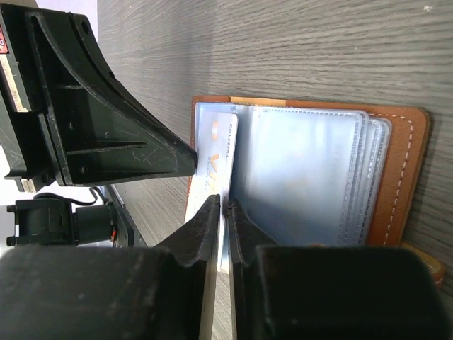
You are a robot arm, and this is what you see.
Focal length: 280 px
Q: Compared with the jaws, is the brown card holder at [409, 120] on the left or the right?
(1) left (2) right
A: 2
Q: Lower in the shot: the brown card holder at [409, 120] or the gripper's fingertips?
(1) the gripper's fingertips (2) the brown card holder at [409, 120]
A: 1
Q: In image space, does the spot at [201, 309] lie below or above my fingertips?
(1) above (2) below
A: 2
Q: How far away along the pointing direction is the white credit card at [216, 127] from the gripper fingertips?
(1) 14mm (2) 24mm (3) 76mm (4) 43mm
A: 4
